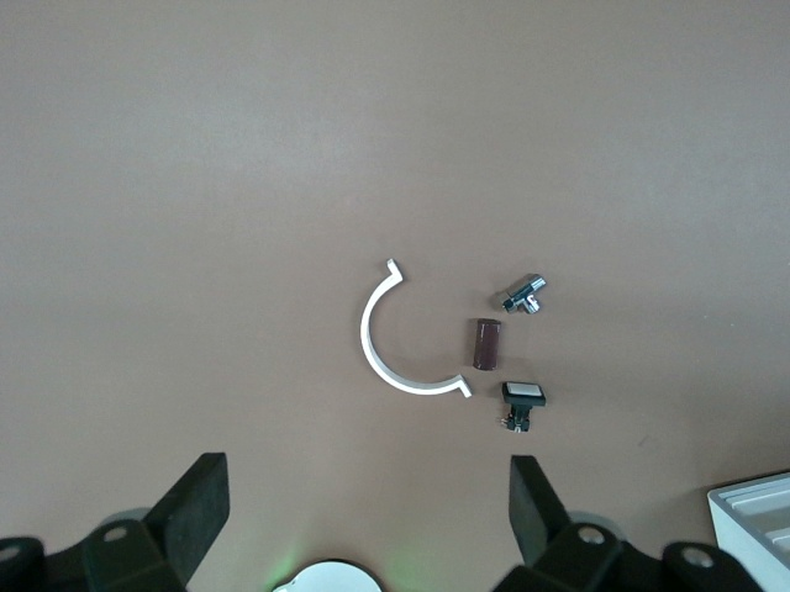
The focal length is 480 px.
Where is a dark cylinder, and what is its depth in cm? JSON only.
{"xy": [486, 339], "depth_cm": 59.1}
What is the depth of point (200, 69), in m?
0.57
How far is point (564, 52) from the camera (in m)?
0.55
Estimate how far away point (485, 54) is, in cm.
55.1
